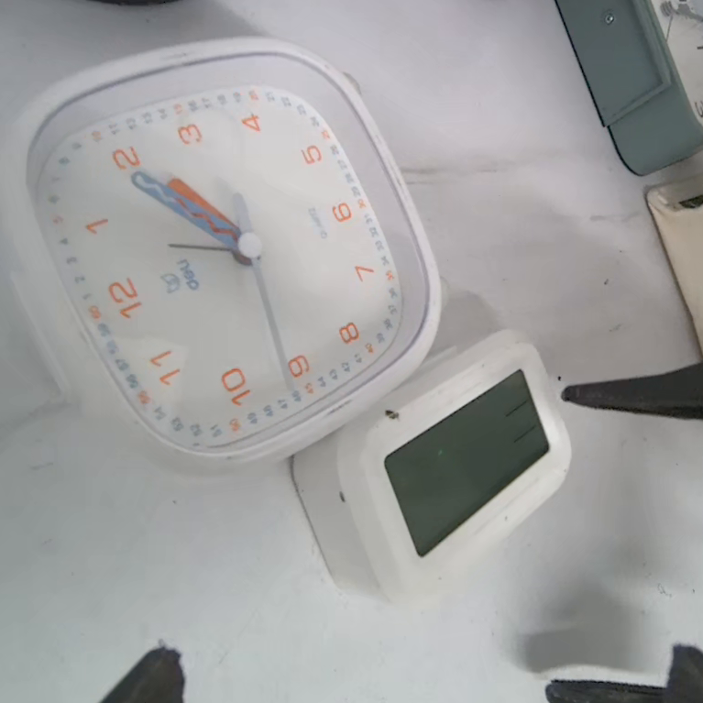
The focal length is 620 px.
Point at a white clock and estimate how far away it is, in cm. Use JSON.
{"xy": [229, 286], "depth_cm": 14.5}
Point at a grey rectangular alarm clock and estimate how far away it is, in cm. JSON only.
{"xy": [645, 18], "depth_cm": 29.8}
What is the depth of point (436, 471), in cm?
17.9
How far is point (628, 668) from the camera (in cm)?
25.3
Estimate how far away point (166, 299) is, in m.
0.137
